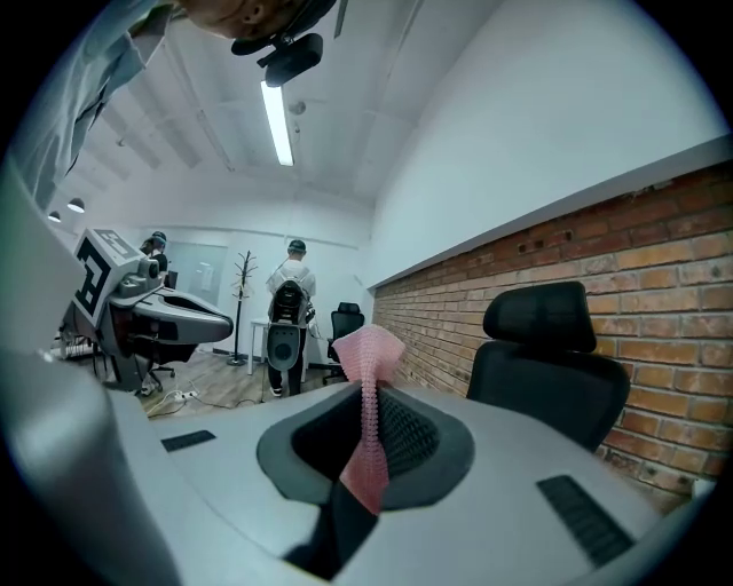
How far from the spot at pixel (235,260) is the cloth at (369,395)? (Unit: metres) 3.285
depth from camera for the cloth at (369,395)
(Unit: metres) 0.097
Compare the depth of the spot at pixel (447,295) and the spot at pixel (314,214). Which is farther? spot at pixel (314,214)
